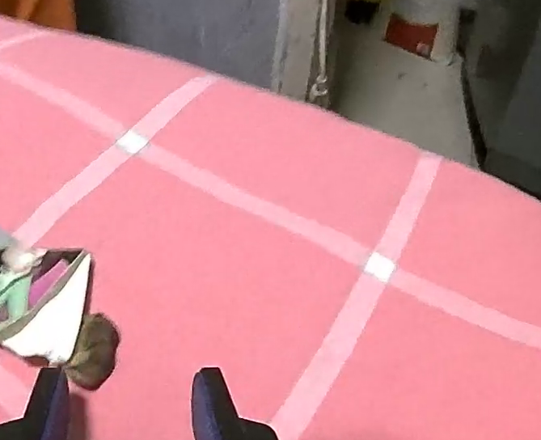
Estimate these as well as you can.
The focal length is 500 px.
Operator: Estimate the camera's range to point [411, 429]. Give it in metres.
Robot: Somewhere near 0.128 m.
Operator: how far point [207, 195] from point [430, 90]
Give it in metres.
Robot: Around 1.206 m, point to point.
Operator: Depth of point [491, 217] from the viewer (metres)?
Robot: Roughly 0.191 m.
